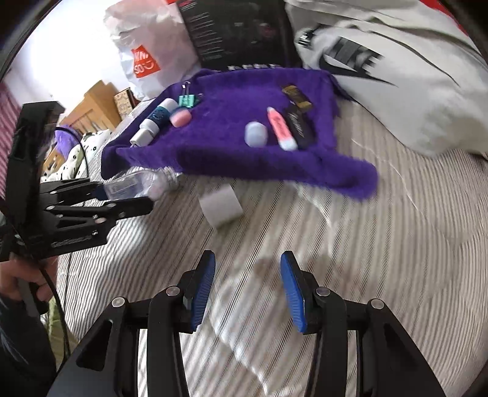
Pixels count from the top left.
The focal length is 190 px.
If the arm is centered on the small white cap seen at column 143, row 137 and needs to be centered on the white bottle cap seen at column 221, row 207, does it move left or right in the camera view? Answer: right
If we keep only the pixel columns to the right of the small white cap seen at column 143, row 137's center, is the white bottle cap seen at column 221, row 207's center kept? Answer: yes
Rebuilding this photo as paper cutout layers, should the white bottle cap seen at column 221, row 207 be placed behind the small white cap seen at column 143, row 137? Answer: no
